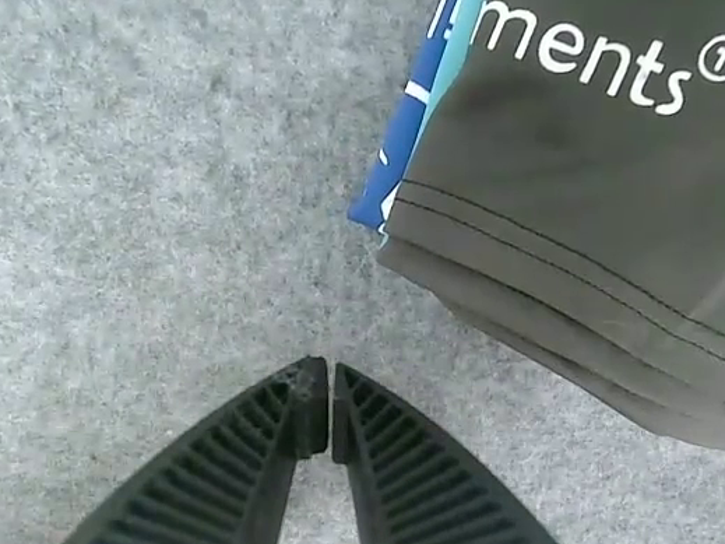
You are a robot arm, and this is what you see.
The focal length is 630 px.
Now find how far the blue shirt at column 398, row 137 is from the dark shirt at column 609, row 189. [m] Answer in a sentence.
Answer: Measured in 3D, the distance from the dark shirt at column 609, row 189 to the blue shirt at column 398, row 137 is 0.075m.
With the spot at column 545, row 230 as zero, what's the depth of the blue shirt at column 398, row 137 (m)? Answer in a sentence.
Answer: The offset in depth of the blue shirt at column 398, row 137 relative to the spot at column 545, row 230 is 0.038m.
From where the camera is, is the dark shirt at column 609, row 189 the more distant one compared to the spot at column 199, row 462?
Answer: Yes
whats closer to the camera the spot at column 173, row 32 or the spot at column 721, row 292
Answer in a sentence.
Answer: Between the spot at column 173, row 32 and the spot at column 721, row 292, the one that comes first in depth is the spot at column 721, row 292.
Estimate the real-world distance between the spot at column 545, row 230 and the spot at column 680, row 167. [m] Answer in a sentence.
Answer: The distance from the spot at column 545, row 230 to the spot at column 680, row 167 is 0.041m.
